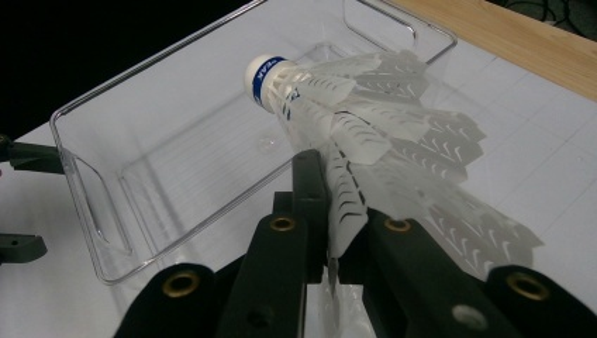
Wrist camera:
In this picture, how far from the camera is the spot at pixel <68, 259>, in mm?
The depth is 250mm.
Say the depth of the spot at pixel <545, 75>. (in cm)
Around 28.0cm.
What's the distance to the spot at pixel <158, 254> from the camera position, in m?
About 0.213m.
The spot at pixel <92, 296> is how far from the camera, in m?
I'd estimate 0.230m.
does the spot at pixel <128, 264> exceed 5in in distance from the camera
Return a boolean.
True
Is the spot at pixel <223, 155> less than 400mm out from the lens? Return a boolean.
True
